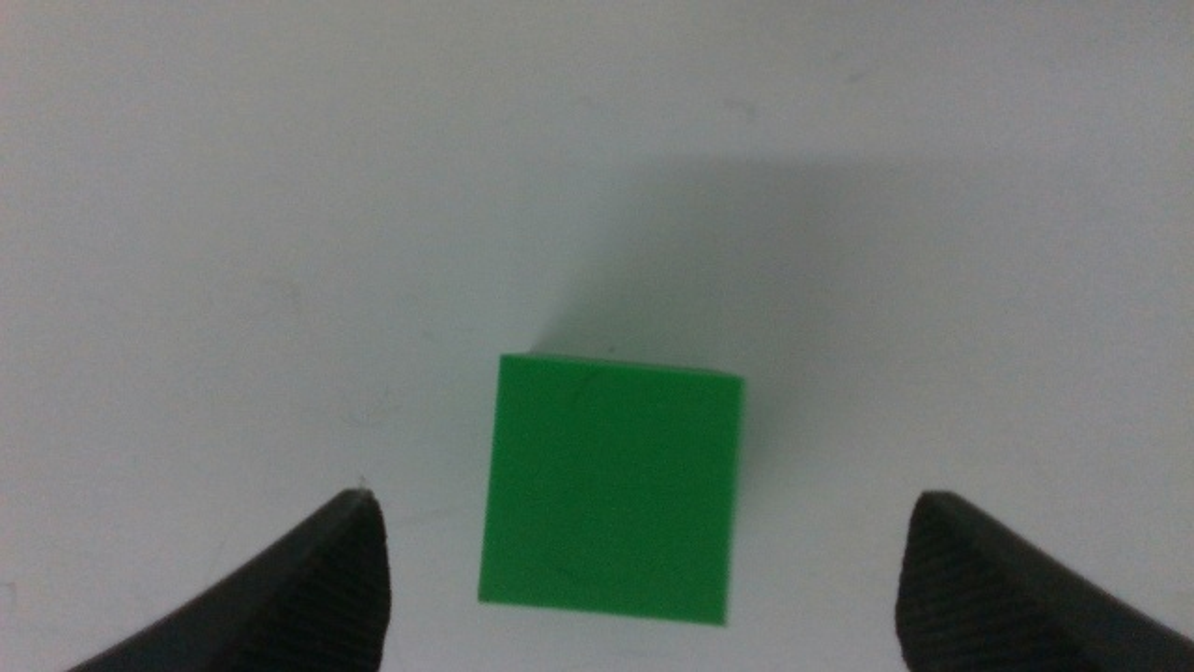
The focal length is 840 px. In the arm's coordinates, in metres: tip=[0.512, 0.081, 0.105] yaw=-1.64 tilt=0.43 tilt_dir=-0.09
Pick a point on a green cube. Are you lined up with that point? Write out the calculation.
Green cube: pixel (610, 488)
Where the gripper would land: (624, 524)
Offset right in the image: about -0.002 m
Offset up in the image: about 0.007 m
Image right, in the arm's axes = (cos(yaw), sin(yaw)) = (cos(-1.64), sin(-1.64)) = (-0.069, -0.998)
Image up, in the arm's axes = (-sin(yaw), cos(yaw)) = (0.998, -0.069)
Move = offset right * image right + offset up * image up = -0.002 * (-0.069, -0.998) + 0.007 * (0.998, -0.069) = (0.007, 0.002) m
Target = tip + move = (0.512, 0.081) + (0.007, 0.002) = (0.519, 0.083) m
Length of the move = sqrt(0.007^2 + 0.002^2) = 0.007 m
Lined up (within 0.02 m)? 0.007 < 0.02, so yes
